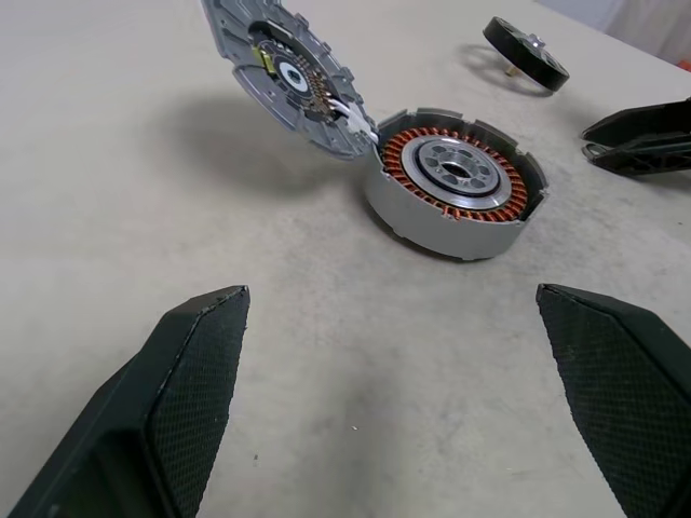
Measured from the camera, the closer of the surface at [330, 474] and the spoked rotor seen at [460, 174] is the surface at [330, 474].
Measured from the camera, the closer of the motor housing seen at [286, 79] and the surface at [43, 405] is the surface at [43, 405].
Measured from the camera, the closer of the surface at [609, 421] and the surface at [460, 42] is the surface at [609, 421].
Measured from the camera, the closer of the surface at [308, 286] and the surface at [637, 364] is the surface at [637, 364].
